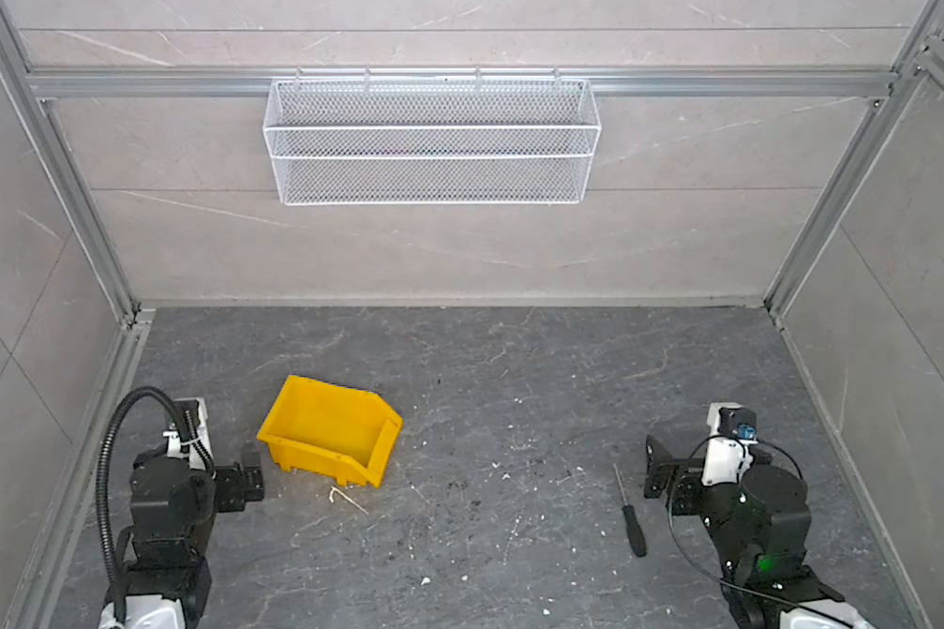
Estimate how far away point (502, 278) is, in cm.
123.4
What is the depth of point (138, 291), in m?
1.245
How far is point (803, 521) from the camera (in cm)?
63.7
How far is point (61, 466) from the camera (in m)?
1.081
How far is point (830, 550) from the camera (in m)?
0.941
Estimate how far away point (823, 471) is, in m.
1.027
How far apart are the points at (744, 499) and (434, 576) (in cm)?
41.5
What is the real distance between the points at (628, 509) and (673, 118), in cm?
57.1
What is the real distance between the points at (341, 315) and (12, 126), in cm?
56.2
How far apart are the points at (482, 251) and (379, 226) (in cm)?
18.5
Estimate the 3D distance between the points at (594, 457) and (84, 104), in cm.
90.6
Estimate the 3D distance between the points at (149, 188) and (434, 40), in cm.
51.0
